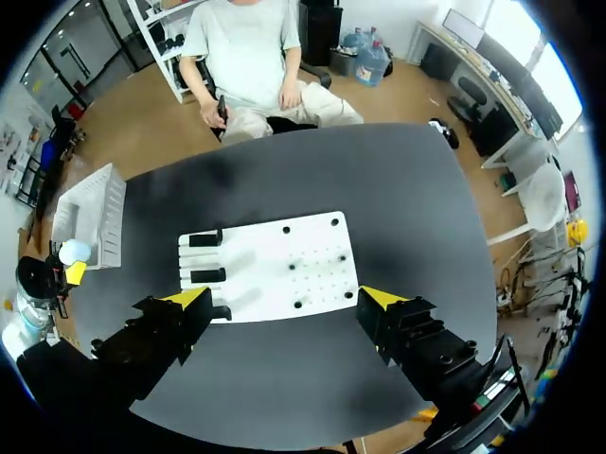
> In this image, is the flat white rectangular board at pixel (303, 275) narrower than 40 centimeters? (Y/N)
Y
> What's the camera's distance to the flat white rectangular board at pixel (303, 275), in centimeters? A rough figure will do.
Approximately 31 centimeters
